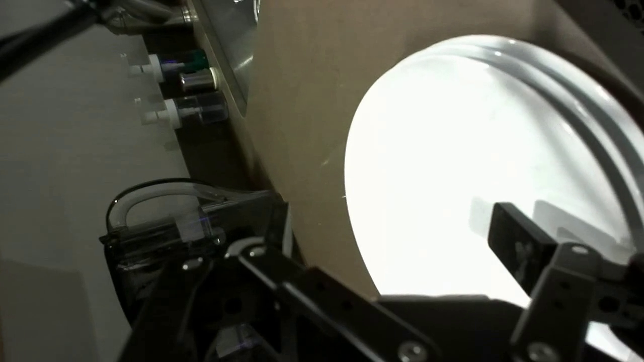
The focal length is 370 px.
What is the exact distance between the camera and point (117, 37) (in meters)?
0.885

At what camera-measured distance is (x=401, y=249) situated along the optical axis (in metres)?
0.271

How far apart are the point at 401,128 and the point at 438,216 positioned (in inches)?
2.37

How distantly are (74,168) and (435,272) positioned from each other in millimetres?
734

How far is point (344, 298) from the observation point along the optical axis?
0.087m

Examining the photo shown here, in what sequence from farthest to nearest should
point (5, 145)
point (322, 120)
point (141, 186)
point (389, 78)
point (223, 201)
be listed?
point (5, 145)
point (223, 201)
point (141, 186)
point (322, 120)
point (389, 78)

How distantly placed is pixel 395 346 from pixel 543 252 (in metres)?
0.083

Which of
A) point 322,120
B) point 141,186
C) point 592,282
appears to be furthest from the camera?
point 141,186

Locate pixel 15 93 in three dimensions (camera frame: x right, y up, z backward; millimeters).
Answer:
(-631, 180, -754)

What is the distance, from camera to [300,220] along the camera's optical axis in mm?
552

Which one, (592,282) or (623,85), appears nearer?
(592,282)

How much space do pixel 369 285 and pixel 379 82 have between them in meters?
0.238

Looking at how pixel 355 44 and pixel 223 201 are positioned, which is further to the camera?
pixel 223 201

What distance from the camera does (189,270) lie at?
103mm

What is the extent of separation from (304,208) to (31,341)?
0.474 meters

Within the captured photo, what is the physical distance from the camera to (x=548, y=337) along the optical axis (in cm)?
7.2

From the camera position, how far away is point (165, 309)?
8.9 cm

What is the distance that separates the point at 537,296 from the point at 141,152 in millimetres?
808

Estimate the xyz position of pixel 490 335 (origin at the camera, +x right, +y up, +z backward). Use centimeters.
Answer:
(3.8, -3.5, -8.4)

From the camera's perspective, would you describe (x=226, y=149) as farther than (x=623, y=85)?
Yes

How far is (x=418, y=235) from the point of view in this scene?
0.249 m

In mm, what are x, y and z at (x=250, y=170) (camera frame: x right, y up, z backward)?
(-149, 22, -739)

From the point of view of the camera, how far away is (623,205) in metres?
0.131
